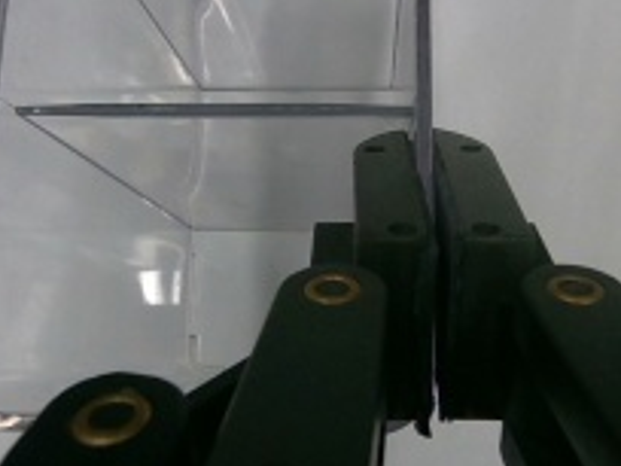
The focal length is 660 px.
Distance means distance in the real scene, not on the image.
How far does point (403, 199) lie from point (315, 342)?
0.03 metres

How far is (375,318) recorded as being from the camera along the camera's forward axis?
0.07 meters

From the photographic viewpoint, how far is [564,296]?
7.3 cm

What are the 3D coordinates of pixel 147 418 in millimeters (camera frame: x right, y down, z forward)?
(-15, 17, 63)

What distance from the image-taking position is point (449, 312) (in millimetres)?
84

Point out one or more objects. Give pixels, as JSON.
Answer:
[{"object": "holder", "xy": [187, 126]}]

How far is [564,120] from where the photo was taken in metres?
0.20

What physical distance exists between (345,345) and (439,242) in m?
0.03

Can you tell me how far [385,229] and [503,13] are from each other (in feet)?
0.52

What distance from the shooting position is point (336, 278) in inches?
3.12

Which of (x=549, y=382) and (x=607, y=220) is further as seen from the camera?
(x=607, y=220)

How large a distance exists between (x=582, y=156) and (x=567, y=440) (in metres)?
0.15

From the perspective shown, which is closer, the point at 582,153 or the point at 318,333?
the point at 318,333

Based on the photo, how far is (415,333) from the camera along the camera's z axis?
8.3cm

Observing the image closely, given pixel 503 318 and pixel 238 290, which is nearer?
pixel 503 318

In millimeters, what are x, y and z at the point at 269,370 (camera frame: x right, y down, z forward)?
(-4, 13, 66)

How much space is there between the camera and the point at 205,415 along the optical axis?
6.9 centimetres

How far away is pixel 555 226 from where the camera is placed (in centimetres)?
20.1
